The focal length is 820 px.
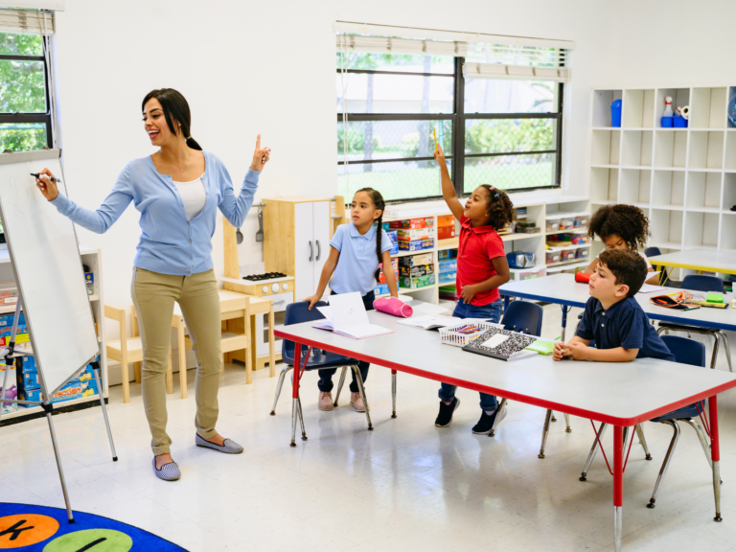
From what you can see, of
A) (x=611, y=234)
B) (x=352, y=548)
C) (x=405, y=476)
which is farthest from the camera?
(x=611, y=234)

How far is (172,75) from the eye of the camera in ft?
17.9

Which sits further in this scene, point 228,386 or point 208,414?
point 228,386

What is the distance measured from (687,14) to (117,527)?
23.2ft

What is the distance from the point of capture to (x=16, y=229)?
3245mm

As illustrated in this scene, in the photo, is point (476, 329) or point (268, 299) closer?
point (476, 329)

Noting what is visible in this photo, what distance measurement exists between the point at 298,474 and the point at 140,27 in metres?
3.10

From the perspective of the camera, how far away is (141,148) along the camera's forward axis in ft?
17.6

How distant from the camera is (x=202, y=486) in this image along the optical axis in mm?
3725

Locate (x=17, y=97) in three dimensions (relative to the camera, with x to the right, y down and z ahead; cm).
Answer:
(-210, -107, 501)

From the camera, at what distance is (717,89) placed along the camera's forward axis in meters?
7.62

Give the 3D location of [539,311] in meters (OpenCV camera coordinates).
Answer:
(0.85, 0.18, 4.05)

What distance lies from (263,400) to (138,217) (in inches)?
58.4

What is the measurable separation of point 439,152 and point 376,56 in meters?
2.39

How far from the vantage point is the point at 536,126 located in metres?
8.16

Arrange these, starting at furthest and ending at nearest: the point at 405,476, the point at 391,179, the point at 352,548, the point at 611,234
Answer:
the point at 391,179 > the point at 611,234 > the point at 405,476 > the point at 352,548

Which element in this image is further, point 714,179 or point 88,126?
point 714,179

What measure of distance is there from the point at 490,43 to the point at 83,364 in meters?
5.09

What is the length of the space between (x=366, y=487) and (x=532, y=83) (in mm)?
5444

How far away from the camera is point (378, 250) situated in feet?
15.1

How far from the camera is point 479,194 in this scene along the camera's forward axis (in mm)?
4185

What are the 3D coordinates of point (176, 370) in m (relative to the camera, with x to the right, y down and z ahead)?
(-1.30, 0.64, 5.66)

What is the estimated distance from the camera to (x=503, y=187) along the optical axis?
7988 millimetres
